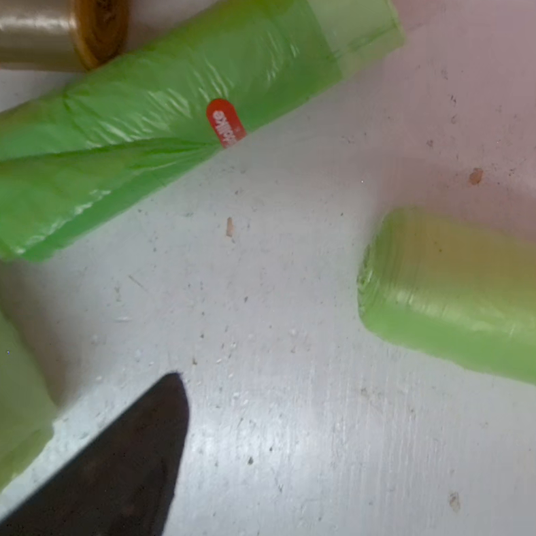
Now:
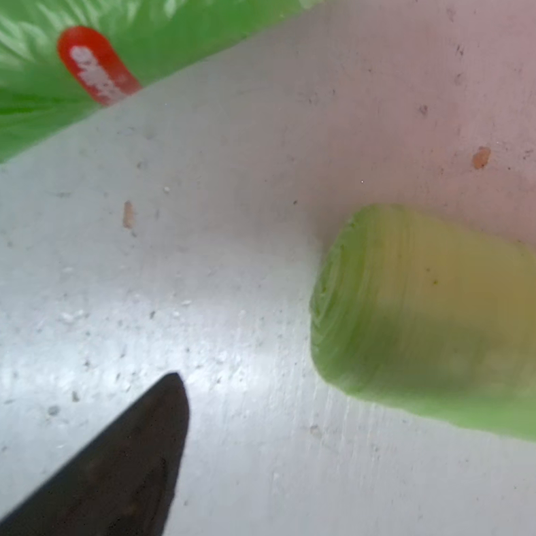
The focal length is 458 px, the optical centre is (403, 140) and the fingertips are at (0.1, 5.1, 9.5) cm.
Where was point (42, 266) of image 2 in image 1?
[174, 265]
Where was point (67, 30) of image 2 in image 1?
[212, 101]
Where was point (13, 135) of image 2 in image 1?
[177, 167]
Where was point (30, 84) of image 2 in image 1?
[190, 134]
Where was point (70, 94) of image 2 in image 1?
[209, 140]
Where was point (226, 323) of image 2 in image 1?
[296, 305]
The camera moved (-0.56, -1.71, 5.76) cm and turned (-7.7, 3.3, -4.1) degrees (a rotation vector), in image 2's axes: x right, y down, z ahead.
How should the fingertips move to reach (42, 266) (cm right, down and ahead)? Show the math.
In image 1: (174, 265)
Lens distortion: small
Corrected for the turn = (174, 265) rotated by (7.7, -3.3, 4.1) degrees = (140, 186)
Parallax in x = 140 − 42 = 98 px
Pixels from centre = 140 − 403 = -263 px
Depth = (focal length × move right − pixels from centre × move ahead) ÷ parallax = (458 × (-0.56) − (-263) × 5.76) ÷ 98 = (-256.48 − (-1514.88)) ÷ 98 = 1258.4 ÷ 98 = 12.8 cm
Right of the camera ≈ -10.1 cm
Down from the camera ≈ 3.3 cm
Offset = (right, down, depth) − fingertips = (-10.1, 3.3, 12.8) − (0.1, 5.1, 9.5) = (-10.2, -1.8, 3.3) cm
Between the fingers? no
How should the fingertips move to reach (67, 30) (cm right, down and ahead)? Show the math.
In image 1: (212, 101)
Lens distortion: small
Corrected for the turn = (212, 101) rotated by (7.7, -3.3, 4.1) degrees = (181, 21)
Parallax in x = 181 − 67 = 114 px
Pixels from centre = 181 − 403 = -222 px
Depth = (focal length × move right − pixels from centre × move ahead) ÷ parallax = (458 × (-0.56) − (-222) × 5.76) ÷ 114 = (-256.48 − (-1278.72)) ÷ 114 = 1022.24 ÷ 114 = 9.0 cm
Right of the camera ≈ -6.6 cm
Down from the camera ≈ -2.0 cm
Offset = (right, down, depth) − fingertips = (-6.6, -2.0, 9.0) − (0.1, 5.1, 9.5) = (-6.7, -7.1, -0.5) cm
Between the fingers? no
